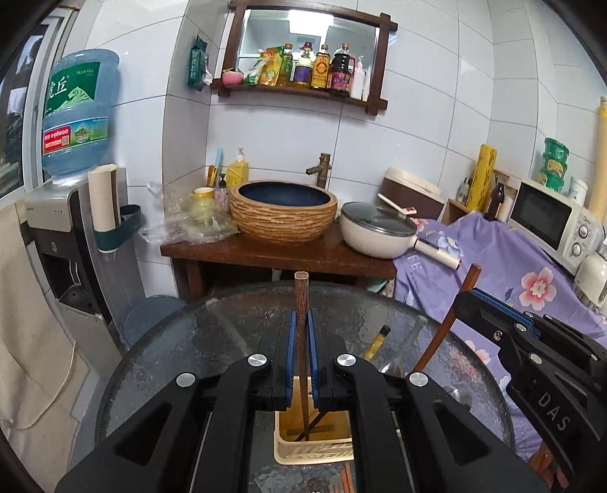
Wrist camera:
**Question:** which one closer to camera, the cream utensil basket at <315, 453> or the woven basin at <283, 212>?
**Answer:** the cream utensil basket

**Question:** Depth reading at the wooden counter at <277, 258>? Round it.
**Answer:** 70 centimetres

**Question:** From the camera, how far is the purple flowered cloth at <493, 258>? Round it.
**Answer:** 71 centimetres

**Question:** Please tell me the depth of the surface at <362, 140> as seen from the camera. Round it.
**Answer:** 96 centimetres

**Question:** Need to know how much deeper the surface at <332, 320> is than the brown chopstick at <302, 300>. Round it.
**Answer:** 38 centimetres

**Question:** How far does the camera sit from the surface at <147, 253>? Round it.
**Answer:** 74 centimetres

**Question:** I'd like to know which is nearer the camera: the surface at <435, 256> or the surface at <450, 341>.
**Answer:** the surface at <450, 341>

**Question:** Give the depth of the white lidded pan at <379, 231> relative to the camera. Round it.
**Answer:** 69 centimetres

